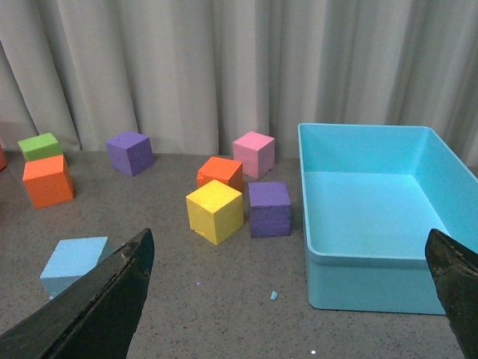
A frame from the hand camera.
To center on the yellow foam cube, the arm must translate left.
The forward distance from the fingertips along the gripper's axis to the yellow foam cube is 29.2 cm.
